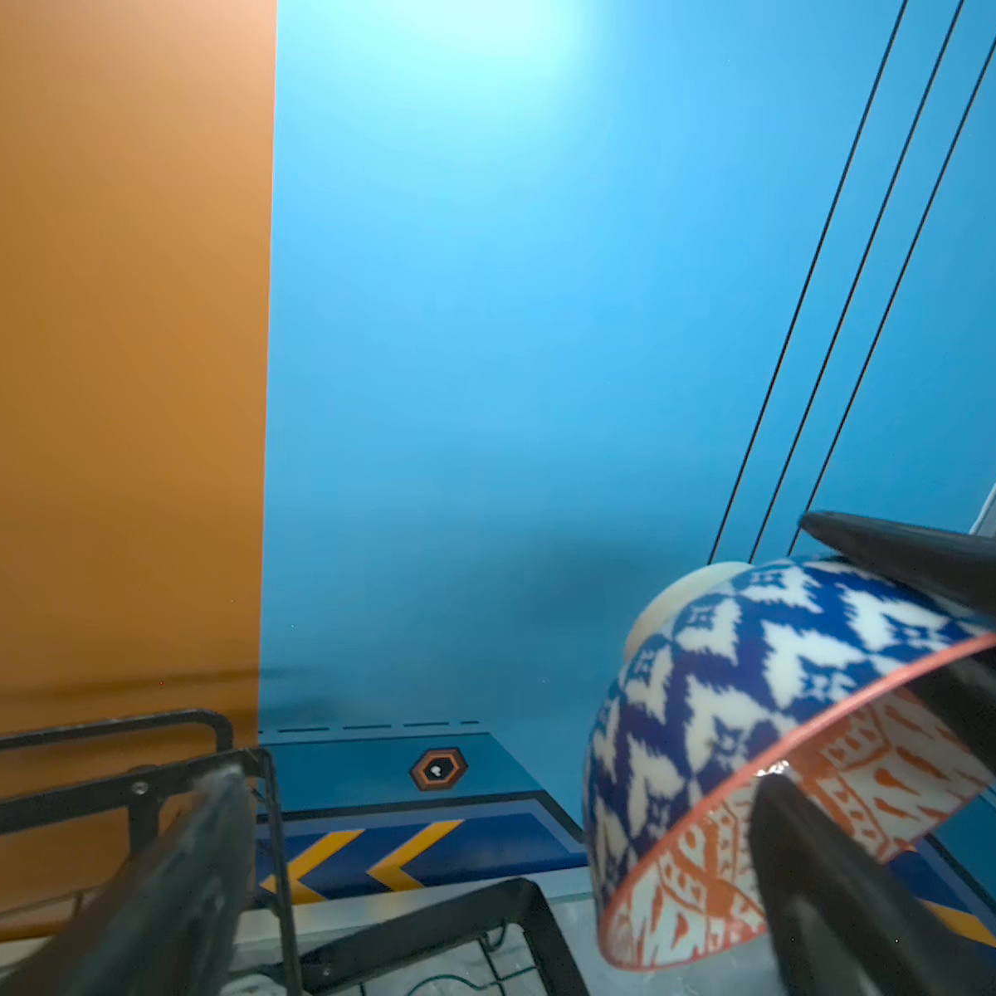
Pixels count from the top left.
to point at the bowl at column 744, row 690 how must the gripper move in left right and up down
Right 4 cm, up 1 cm.
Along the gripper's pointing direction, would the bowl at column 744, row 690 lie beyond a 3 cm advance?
No.
